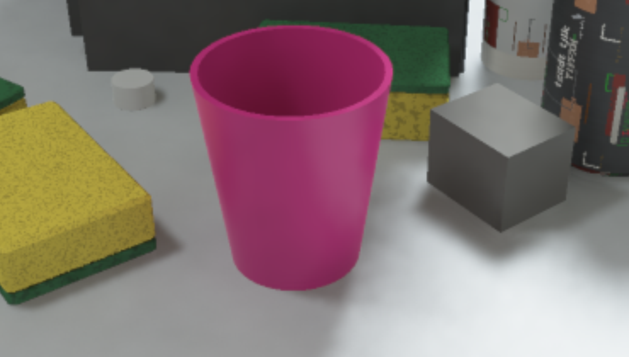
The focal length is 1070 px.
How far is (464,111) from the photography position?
0.507m

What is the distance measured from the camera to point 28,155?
0.501 meters

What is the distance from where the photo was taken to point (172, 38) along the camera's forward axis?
24.27 inches

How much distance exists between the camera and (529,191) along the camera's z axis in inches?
19.49

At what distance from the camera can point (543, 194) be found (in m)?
0.503

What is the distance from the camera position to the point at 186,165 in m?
0.547

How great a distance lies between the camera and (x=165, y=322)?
45.0 cm

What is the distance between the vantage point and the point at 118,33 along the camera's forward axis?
616 millimetres

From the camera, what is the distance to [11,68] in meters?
0.634
